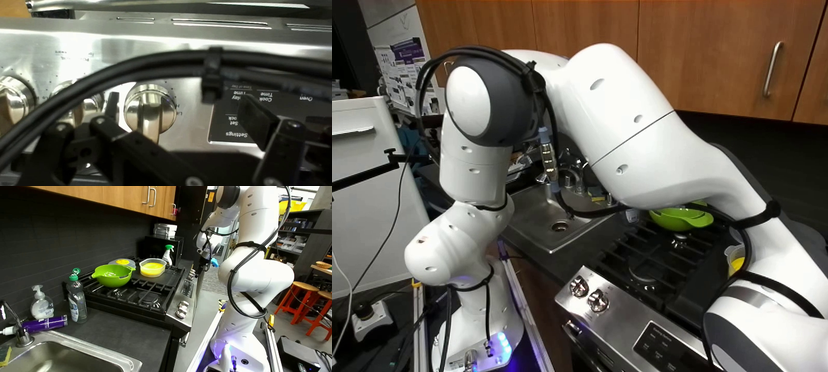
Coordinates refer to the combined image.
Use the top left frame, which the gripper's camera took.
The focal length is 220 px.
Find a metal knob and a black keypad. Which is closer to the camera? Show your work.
Metal knob: at (150, 111), depth: about 19.1 cm
Black keypad: at (224, 126), depth: about 22.5 cm
Depths: 19.1 < 22.5
Closer to the camera: metal knob
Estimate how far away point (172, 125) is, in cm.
20.9
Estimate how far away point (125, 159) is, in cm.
9.0
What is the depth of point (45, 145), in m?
0.096
